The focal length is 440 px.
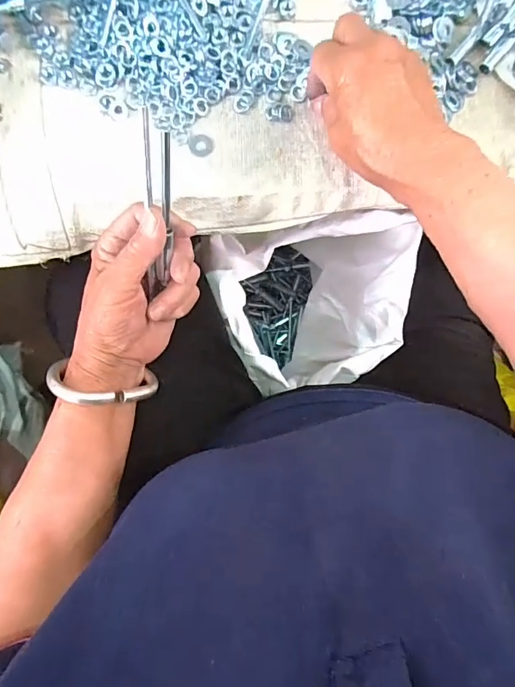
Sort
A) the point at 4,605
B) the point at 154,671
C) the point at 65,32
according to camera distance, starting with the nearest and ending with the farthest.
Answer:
1. the point at 154,671
2. the point at 4,605
3. the point at 65,32

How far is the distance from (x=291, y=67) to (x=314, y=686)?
0.41 m

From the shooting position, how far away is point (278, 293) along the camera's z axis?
30.88 inches

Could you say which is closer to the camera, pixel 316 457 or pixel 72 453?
pixel 316 457

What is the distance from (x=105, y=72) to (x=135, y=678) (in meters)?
0.40

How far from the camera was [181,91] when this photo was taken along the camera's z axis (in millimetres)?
355

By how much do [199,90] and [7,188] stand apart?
0.559 feet

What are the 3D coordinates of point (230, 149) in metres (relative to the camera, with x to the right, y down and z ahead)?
(-0.022, -0.159, 0.362)

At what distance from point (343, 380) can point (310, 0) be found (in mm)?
376

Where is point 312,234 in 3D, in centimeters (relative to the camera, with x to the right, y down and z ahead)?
(6.0, -11.9, 48.2)

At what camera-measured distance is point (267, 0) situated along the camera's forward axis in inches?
14.13

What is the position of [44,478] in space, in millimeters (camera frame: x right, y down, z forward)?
(-146, 92, 301)

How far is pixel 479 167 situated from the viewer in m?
0.28

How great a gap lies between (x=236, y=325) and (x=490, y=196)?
0.945 feet

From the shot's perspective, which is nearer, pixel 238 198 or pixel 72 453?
pixel 72 453

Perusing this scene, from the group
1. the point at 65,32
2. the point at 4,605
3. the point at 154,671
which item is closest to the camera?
the point at 154,671

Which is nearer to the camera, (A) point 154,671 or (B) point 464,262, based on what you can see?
(A) point 154,671

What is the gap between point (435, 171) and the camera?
11.20 inches

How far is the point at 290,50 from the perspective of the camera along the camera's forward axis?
0.36 metres

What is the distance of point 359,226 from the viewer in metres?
0.49

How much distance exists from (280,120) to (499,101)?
189 millimetres

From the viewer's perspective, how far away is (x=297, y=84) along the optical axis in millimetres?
364

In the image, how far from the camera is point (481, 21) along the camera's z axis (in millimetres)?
369
